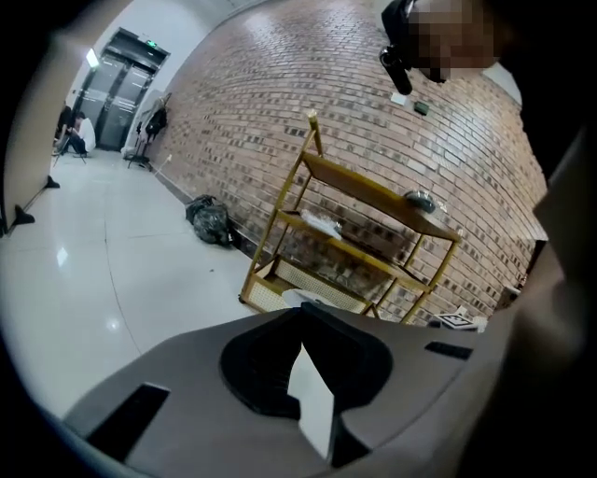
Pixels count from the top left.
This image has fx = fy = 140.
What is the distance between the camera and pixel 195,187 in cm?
115.5 cm

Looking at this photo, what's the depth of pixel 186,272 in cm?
55.0 cm

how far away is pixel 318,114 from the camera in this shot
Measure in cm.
73.2 cm

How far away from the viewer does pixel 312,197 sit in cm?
79.4 cm

